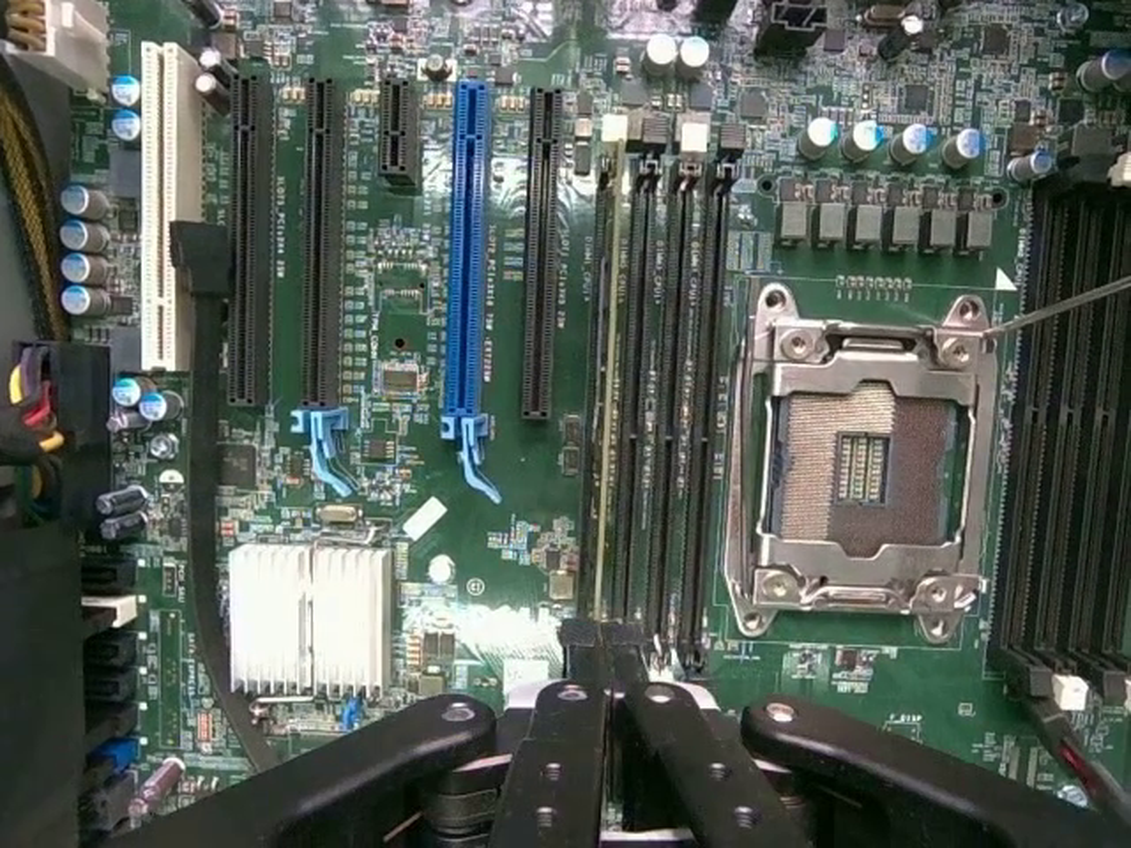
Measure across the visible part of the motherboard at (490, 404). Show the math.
Physical size ≈ 25.8 cm
Edge pixels: (117, 404), (1017, 404)
Size in pixels = 1017 - 117 = 900 px
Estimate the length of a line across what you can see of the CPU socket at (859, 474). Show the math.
Physical size ≈ 8.3 cm
Edge pixels: (852, 612), (868, 326)
Size in pixels = sqrt((868 - 852)^2 + (612 - 326)^2) = 286 px
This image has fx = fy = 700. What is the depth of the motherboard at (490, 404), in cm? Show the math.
Distance from the camera = focal length * physical size / size in pixels = 700 * 25.8 / 900 = 20.1 cm
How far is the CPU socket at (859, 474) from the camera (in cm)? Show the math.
Distance from the camera = focal length * physical size / size in pixels = 700 * 8.3 / 286 = 20.3 cm
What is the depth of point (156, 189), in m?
0.18
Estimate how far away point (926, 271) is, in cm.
19.9
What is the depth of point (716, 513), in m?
0.20
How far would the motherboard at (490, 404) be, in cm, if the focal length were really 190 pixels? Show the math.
Distance from the camera = focal length * physical size / size in pixels = 190 * 25.8 / 900 = 5.4 cm
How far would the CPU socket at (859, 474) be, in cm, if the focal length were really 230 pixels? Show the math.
Distance from the camera = focal length * physical size / size in pixels = 230 * 8.3 / 286 = 6.7 cm
